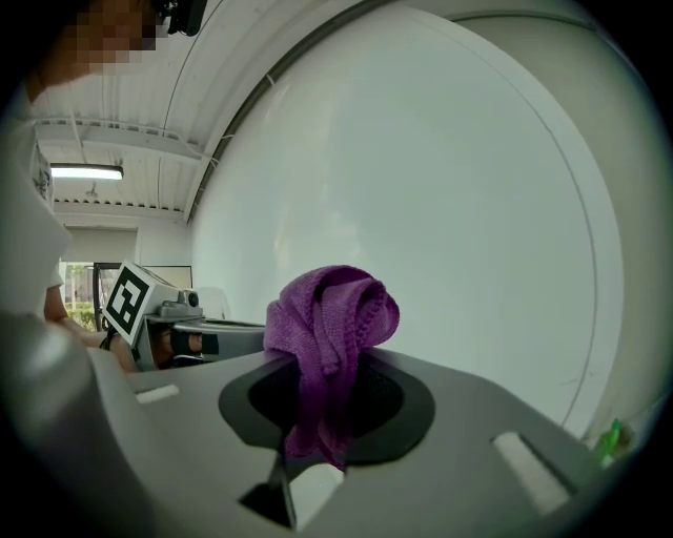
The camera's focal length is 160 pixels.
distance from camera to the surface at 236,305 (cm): 87.0
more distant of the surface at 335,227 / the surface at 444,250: surface at 335,227
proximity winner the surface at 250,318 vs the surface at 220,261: surface at 250,318
